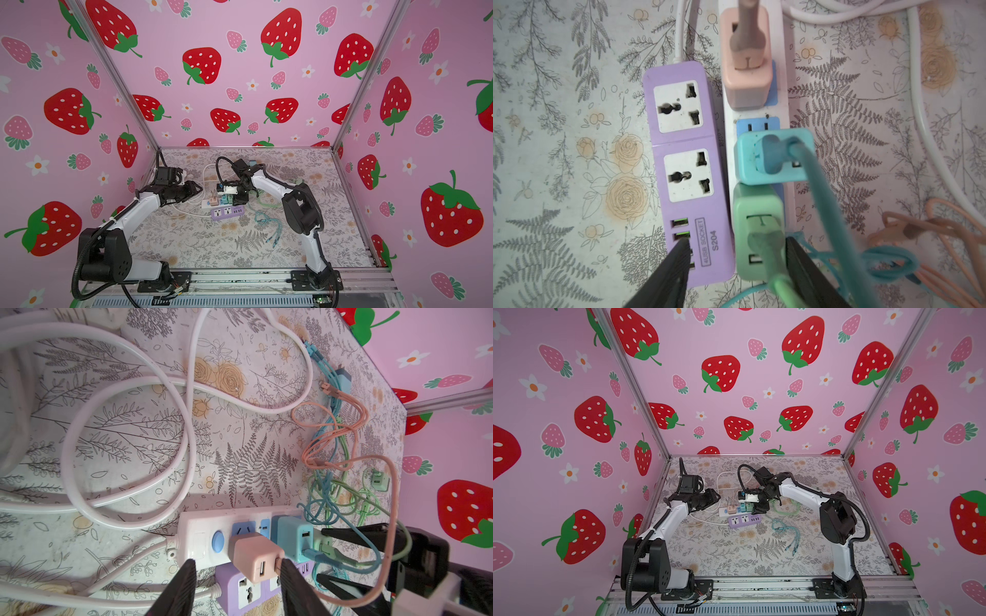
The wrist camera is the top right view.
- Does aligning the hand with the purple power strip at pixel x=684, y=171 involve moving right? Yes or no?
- No
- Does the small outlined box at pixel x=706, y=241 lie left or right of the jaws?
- The answer is left.
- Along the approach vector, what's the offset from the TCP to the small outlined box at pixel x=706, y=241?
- Approximately 1.0in.
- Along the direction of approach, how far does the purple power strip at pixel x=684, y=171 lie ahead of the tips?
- About 2.0in along the axis.
